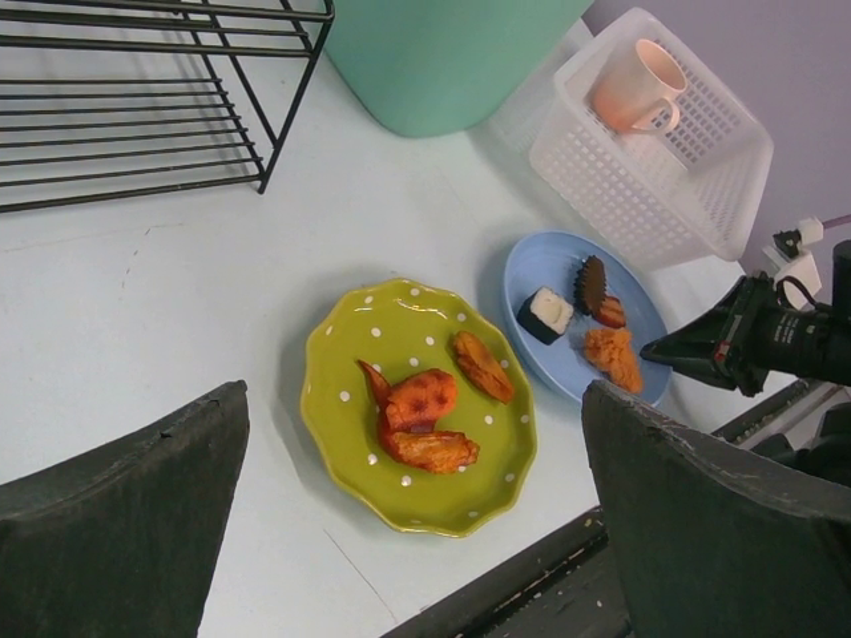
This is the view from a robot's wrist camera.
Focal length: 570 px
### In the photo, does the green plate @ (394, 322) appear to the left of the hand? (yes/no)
yes

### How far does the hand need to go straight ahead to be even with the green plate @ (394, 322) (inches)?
approx. 8.3 inches

